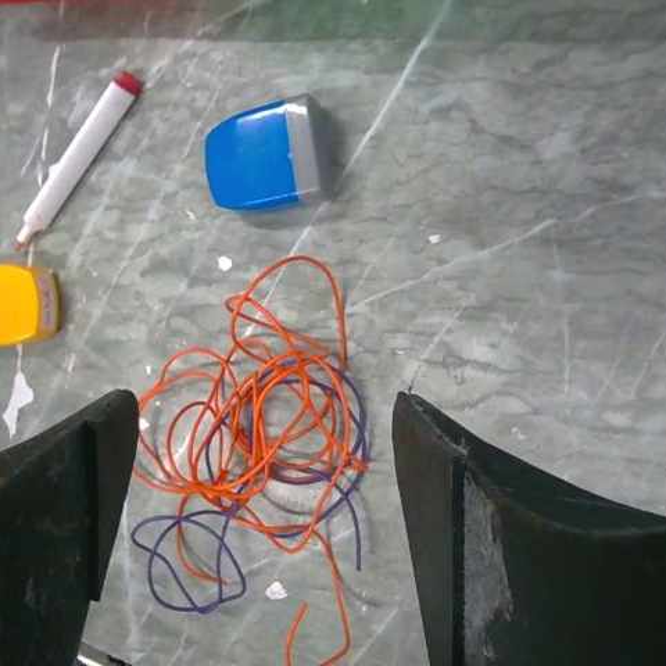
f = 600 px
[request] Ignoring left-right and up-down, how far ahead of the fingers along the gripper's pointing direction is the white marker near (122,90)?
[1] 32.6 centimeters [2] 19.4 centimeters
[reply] [2] 19.4 centimeters
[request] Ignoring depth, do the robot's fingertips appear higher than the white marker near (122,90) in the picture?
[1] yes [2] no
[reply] [2] no
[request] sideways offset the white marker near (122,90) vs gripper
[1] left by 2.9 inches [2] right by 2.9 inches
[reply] [1] left by 2.9 inches
